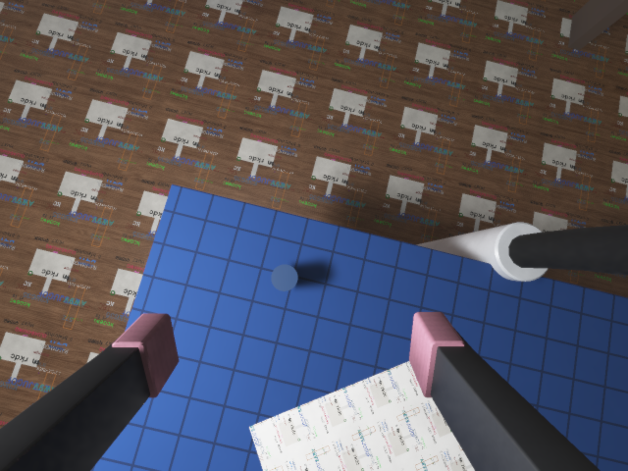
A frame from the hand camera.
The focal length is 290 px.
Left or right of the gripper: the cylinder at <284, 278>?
left

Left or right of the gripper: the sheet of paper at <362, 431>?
right

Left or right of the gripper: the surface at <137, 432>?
left

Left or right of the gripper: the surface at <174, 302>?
left

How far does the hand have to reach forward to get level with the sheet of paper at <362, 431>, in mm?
~214 mm

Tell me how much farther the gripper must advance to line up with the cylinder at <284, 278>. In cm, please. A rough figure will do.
~25 cm

